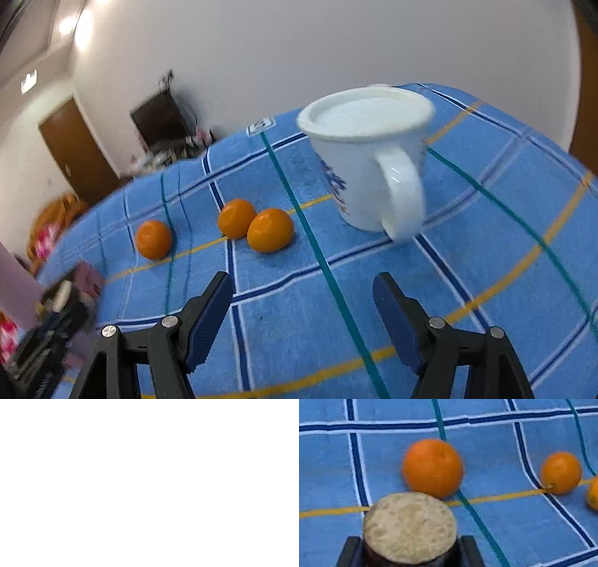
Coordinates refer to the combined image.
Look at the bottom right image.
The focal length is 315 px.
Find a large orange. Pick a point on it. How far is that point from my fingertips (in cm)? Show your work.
Where the fingertips would meet: pixel (410, 547), depth: about 13.1 cm
Large orange: pixel (432, 468), depth: about 23.4 cm
Ahead = object depth - fingertip depth = 23.4 - 13.1 = 10.3 cm
Right of the fingertips: about 1.7 cm
Down from the fingertips: about -3.3 cm
Straight-line distance = sqrt(ahead^2 + right^2 + down^2) = sqrt(10.3^2 + 1.7^2 + (-3.3)^2) = 10.9 cm
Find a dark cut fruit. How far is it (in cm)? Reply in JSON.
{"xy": [410, 551], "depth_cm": 10.4}
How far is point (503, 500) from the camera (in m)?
0.252
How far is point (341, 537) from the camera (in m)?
0.210
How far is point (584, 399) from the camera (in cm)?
31.6
